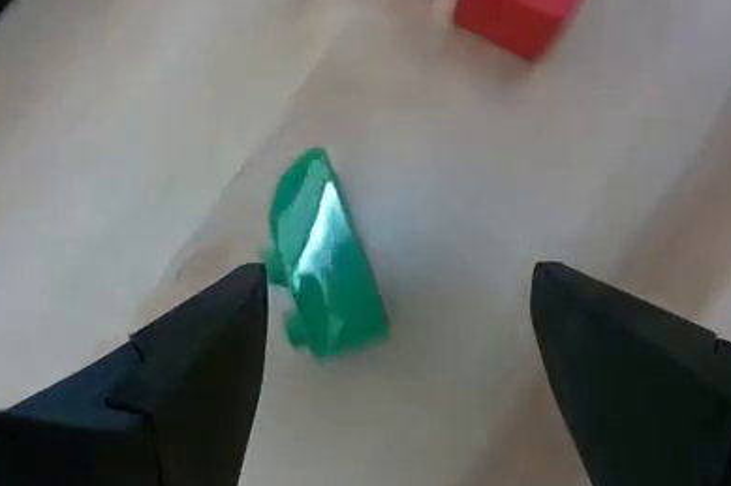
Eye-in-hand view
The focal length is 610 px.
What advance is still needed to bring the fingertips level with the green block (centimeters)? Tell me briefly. 3.4 centimeters along the approach axis.
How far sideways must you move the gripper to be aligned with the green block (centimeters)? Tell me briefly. 1.5 centimeters left.
